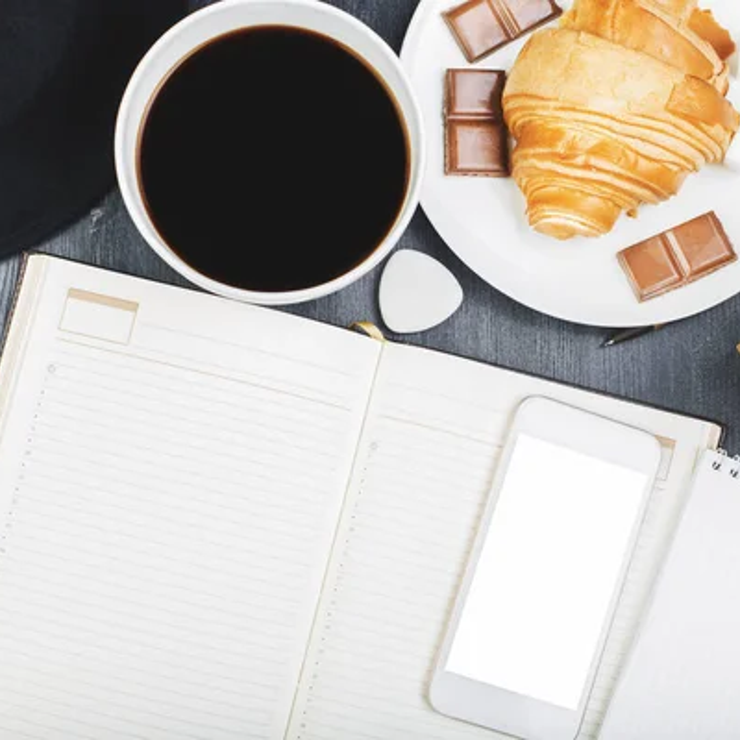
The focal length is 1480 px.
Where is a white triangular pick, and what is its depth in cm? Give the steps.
Pixel: (417, 293)
Opposite edges: (382, 280), (457, 308)
Size in the image = sqrt((457 - 382)^2 + (308 - 280)^2) = 80 px
Actual size ≈ 3.4 cm
Depth = focal length * actual size / size in the image = 1480 * 3.4 / 80 = 62.9 cm
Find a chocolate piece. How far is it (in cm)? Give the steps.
Pixel: (678, 256)
Opposite edges: (628, 278), (727, 235)
Size in the image = sqrt((727 - 628)^2 + (278 - 235)^2) = 108 px
Actual size ≈ 4.4 cm
Depth = focal length * actual size / size in the image = 1480 * 4.4 / 108 = 60.3 cm
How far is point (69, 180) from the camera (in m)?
0.586
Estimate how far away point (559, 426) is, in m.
0.616
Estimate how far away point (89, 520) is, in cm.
60.8
